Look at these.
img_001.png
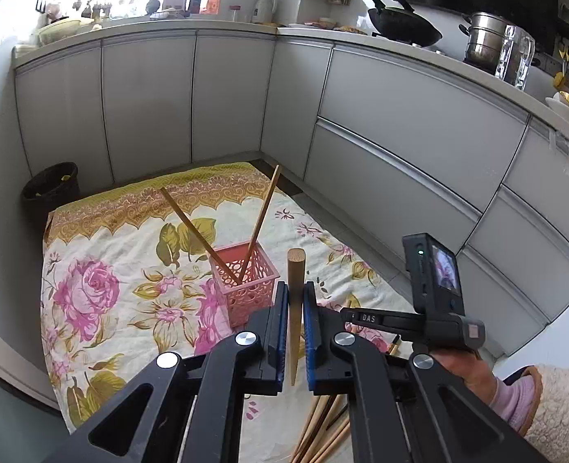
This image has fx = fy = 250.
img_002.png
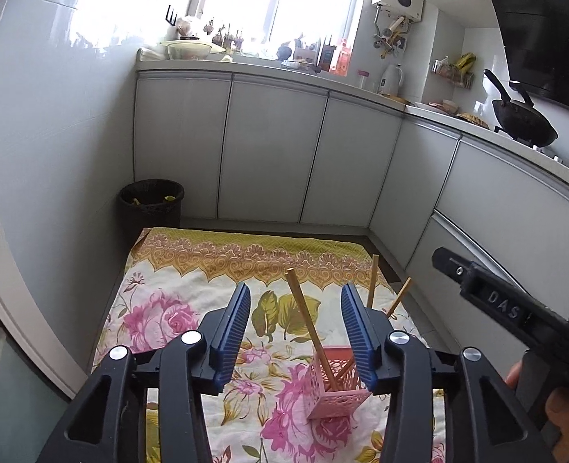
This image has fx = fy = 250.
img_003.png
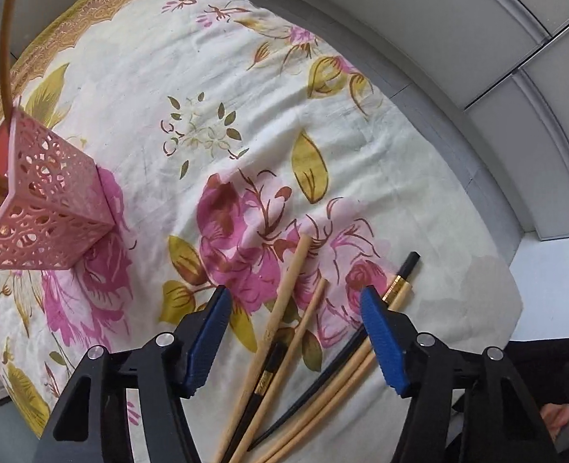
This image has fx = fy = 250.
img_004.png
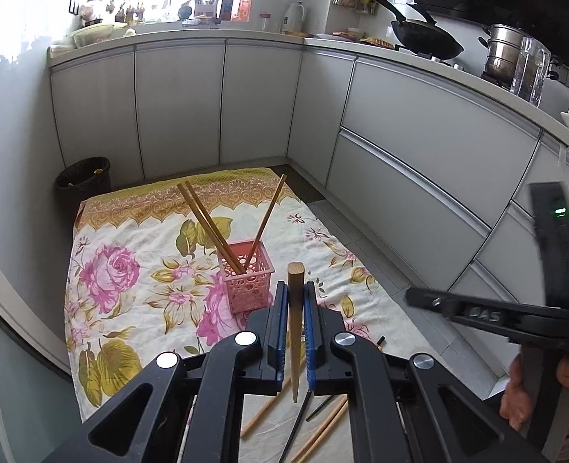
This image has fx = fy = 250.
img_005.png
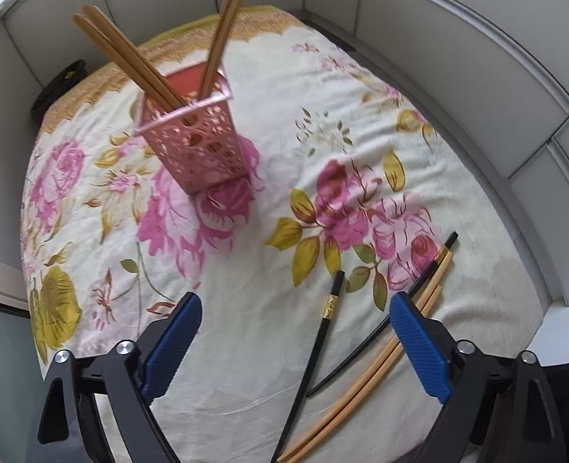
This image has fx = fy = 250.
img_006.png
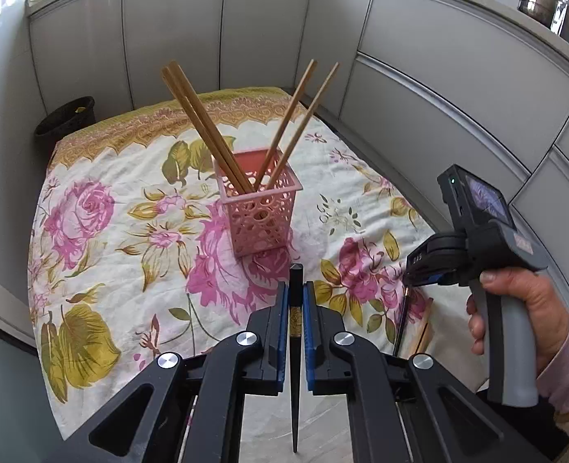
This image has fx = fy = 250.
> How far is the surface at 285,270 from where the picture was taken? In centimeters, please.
29.7 centimeters
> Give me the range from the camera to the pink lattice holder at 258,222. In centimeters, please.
26.2 centimeters
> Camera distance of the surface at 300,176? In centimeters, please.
40.1 centimeters
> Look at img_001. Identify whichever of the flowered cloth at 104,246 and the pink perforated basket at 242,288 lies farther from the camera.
the flowered cloth
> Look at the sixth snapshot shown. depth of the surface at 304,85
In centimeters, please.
24.7 centimeters
